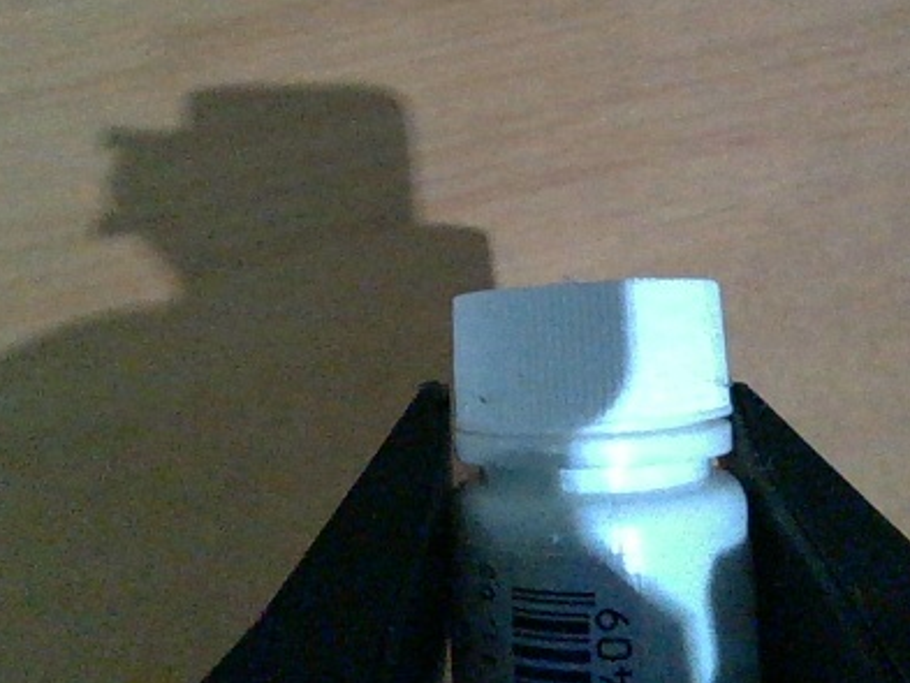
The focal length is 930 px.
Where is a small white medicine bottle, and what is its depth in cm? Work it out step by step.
Pixel: (603, 610)
Edge pixels: (458, 535), (747, 514)
Span in the image = √((747 − 458)² + (535 − 514)²) = 290 px
True span ≈ 2.5 cm
Depth = focal length × true span / span in the image = 930 × 2.5 / 290 = 8.0 cm
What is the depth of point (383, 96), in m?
0.217
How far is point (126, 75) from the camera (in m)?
0.222
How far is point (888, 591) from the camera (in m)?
0.069
